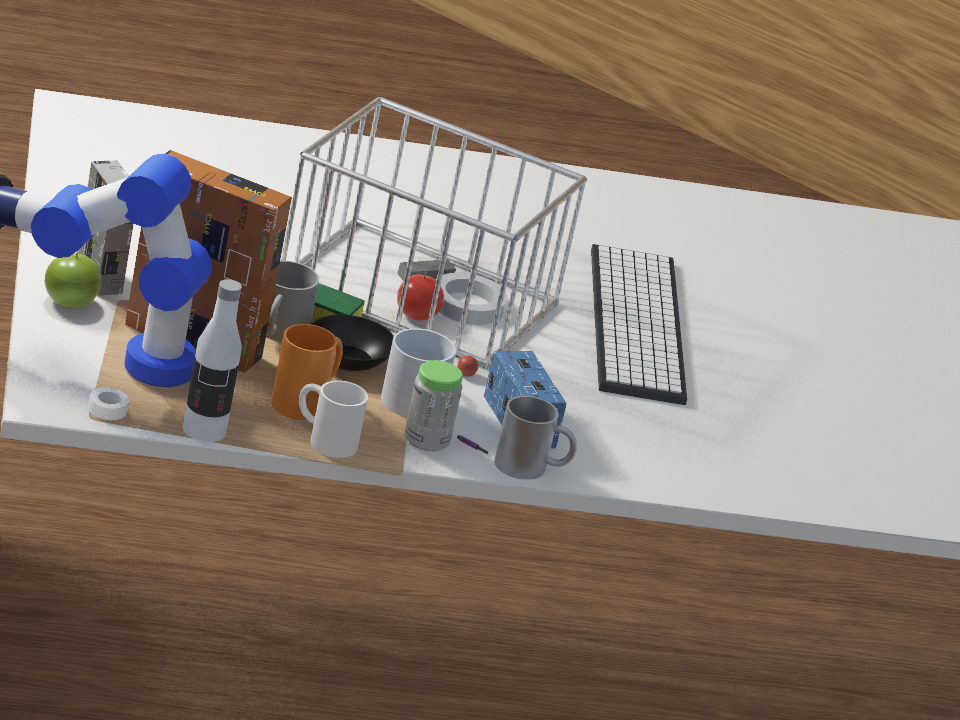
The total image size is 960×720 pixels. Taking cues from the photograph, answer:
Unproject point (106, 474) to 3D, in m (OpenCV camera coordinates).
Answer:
(-0.660, 0.202, 6.222)

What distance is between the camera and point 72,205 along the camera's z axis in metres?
4.792

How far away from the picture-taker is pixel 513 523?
20.802 ft

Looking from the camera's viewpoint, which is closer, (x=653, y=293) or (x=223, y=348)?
(x=223, y=348)

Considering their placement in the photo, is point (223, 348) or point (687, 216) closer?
point (223, 348)

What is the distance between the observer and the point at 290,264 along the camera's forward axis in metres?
5.105

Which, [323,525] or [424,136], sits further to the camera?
[424,136]

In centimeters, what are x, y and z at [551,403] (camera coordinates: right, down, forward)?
(10.0, 6.1, 492.1)

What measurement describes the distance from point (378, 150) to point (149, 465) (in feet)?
2.985

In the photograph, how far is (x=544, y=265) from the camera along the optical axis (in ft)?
17.033

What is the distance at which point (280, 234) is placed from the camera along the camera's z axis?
4.908 metres

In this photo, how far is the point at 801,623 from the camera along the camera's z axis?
623.8 cm

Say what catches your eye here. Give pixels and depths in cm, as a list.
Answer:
- ball [468,365]: 507.4 cm
- keyboard [637,325]: 529.0 cm

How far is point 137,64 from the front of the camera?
301.43 inches

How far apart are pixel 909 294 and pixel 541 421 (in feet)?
3.034

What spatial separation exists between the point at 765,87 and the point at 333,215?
8.550 ft

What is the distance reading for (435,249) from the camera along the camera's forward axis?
211.96 inches

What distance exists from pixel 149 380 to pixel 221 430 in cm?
15.6
